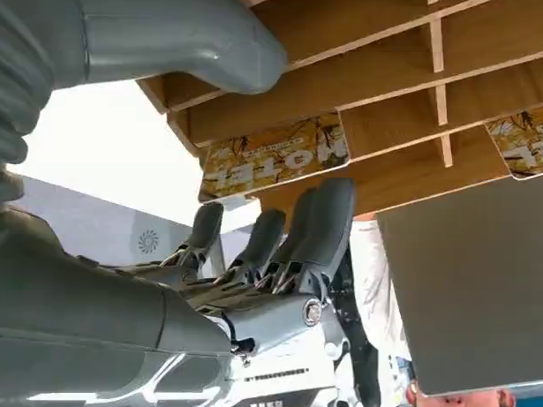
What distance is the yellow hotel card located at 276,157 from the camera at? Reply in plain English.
The yellow hotel card located at 276,157 lies at roughly 138 mm from the camera.

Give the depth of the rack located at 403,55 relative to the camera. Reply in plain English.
The camera depth at the rack located at 403,55 is 141 mm.

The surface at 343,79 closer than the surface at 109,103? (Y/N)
Y.

